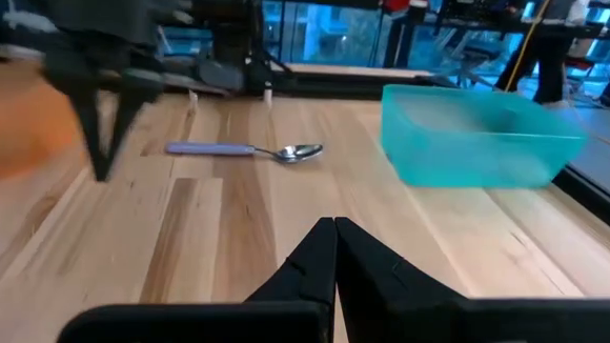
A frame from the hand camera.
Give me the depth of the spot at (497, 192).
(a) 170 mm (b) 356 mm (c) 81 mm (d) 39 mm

(b) 356 mm

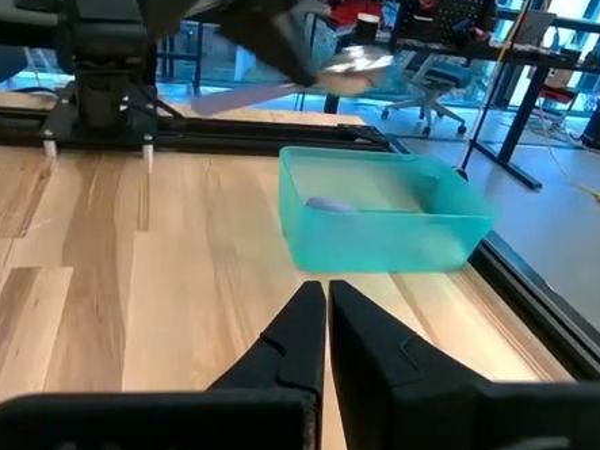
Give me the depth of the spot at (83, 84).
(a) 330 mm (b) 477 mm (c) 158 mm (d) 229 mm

(b) 477 mm

